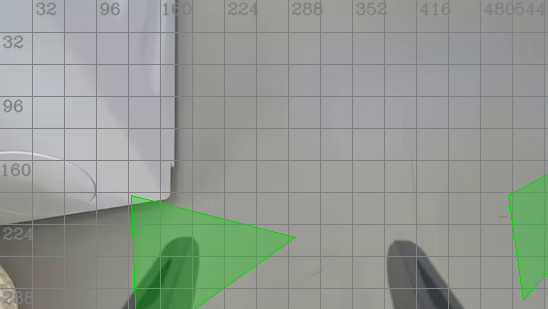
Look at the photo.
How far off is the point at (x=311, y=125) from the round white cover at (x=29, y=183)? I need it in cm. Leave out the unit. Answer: 26.6
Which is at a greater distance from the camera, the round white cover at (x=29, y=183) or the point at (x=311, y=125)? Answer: point at (x=311, y=125)
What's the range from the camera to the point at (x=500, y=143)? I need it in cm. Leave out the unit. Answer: 44.5
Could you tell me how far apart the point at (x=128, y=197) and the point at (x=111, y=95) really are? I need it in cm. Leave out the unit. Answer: 13.3
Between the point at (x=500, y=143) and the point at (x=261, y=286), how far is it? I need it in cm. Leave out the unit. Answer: 25.7
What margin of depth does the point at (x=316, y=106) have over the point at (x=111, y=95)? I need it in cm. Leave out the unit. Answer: 16.0
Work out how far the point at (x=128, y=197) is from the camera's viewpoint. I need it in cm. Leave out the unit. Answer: 44.8
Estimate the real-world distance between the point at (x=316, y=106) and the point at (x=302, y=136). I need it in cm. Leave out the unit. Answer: 4.0
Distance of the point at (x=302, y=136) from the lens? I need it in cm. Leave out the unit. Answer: 48.7
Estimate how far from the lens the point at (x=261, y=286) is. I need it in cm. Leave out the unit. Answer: 40.5
